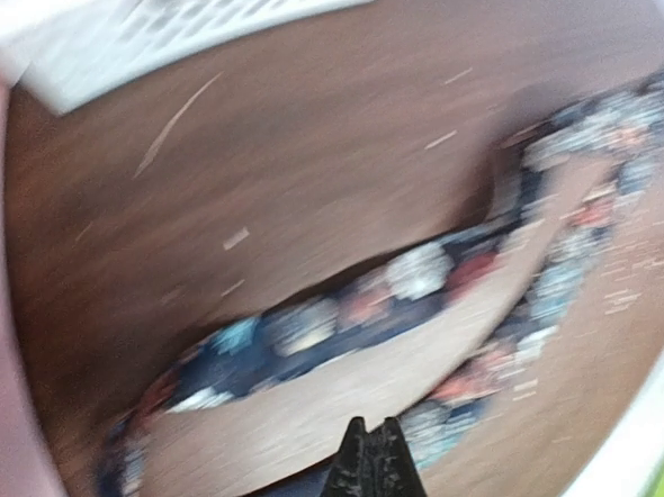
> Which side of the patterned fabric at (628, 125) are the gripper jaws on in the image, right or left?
left
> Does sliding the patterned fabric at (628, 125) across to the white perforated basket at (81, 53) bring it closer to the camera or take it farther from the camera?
closer
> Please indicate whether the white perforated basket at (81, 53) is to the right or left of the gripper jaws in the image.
left
